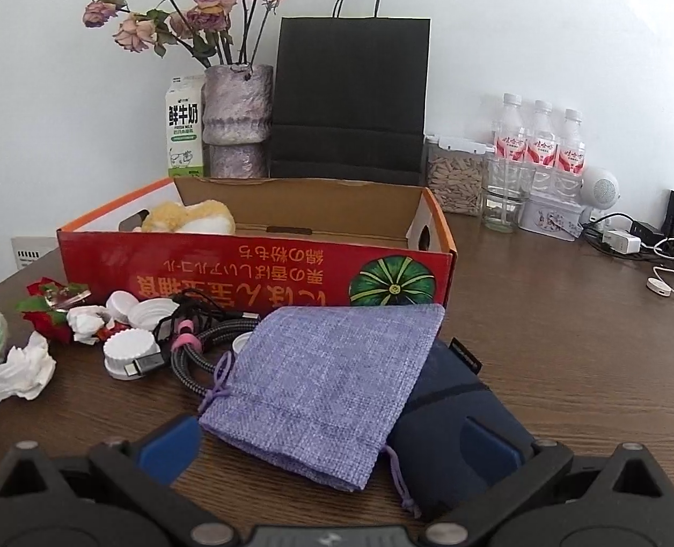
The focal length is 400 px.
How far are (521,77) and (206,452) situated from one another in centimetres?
76.4

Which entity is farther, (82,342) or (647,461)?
(82,342)

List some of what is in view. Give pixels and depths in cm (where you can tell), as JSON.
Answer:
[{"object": "black cable", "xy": [202, 348]}, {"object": "purple bag", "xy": [331, 381]}, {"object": "fluffy yellow toy", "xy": [189, 218], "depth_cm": 37.7}, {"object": "white tissue", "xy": [17, 378], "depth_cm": 18.6}, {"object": "red box", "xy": [245, 268], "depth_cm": 27.7}, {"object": "red flower", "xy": [44, 318], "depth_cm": 24.0}]

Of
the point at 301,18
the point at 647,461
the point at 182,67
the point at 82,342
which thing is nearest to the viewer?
the point at 647,461

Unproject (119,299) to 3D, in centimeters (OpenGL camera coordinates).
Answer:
(-17.2, -1.7, -28.2)

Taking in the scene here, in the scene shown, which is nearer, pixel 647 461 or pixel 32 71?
pixel 647 461

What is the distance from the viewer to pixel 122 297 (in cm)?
28.5

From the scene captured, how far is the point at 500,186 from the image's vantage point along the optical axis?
0.604 m

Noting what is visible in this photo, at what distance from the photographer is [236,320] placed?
10.79 inches

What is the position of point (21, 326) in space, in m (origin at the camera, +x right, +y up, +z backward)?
(-0.287, -0.038, -0.277)

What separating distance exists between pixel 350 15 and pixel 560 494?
0.769m

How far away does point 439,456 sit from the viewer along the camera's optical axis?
6.15 inches

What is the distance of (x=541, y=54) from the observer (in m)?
0.599

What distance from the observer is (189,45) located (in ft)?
1.988

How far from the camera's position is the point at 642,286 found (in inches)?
17.31

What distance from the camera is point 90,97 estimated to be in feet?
2.581

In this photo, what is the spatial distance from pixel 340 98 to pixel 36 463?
0.648m

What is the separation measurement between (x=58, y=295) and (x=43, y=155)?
934mm
